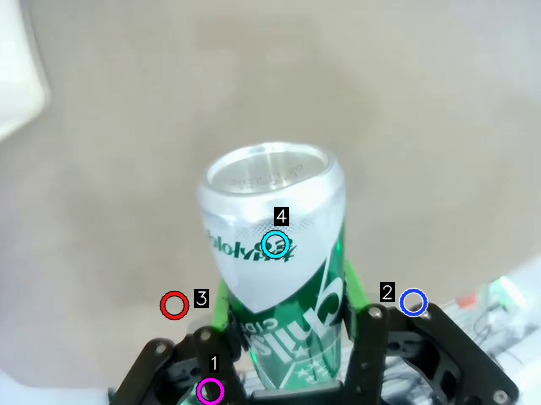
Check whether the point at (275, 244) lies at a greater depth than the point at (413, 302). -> No
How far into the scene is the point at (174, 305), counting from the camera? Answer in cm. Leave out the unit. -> 28.3
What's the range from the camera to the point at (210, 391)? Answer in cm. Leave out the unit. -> 7.7
